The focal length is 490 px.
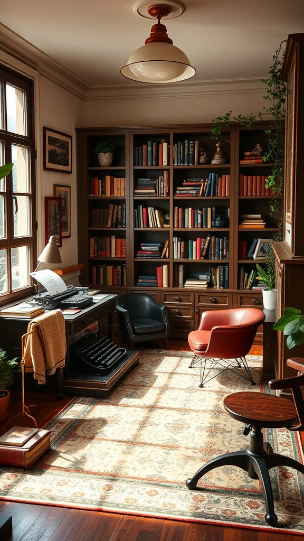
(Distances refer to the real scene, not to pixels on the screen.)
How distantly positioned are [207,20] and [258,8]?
43cm

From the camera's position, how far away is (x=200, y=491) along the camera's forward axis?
284 centimetres

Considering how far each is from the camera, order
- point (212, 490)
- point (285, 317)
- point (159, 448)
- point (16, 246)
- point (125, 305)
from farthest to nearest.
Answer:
point (125, 305) > point (16, 246) > point (159, 448) > point (212, 490) > point (285, 317)

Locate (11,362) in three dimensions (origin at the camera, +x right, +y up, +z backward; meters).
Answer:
(-1.07, -0.70, -3.78)

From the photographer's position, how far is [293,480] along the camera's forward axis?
2.97 metres

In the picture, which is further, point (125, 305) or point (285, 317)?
point (125, 305)

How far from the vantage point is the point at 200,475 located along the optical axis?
284cm

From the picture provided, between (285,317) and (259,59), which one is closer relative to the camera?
(285,317)

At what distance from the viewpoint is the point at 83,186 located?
627 centimetres

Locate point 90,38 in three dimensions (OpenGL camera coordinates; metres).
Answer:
(-0.56, 2.09, -4.47)

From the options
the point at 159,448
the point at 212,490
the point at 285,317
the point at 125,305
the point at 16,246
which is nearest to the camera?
the point at 285,317

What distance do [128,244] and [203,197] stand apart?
1.11 m

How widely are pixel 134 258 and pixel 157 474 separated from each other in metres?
3.55

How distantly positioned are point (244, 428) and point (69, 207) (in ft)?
11.2

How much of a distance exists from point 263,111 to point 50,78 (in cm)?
249

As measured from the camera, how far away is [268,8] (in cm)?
377

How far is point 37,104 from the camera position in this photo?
16.4ft

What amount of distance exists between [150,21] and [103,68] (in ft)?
4.76

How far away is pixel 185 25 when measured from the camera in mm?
4129

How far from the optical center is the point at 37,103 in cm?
501

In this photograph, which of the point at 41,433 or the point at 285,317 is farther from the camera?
the point at 41,433

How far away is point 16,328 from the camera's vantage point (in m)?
4.23

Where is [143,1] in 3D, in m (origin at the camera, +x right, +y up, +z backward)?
(-0.06, 1.95, -3.59)
